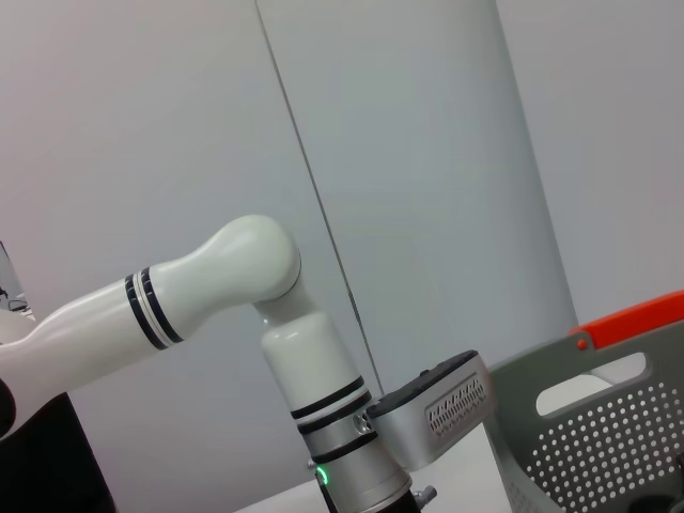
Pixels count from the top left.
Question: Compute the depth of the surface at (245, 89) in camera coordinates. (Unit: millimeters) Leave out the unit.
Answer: 838

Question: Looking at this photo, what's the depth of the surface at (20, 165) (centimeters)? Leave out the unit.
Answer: 84

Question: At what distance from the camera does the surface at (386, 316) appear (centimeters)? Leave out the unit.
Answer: 90

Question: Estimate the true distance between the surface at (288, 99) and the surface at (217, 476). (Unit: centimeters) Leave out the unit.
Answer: 53

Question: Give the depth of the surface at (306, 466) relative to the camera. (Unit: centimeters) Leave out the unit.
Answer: 92

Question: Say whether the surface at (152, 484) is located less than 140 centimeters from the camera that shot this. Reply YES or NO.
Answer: YES.

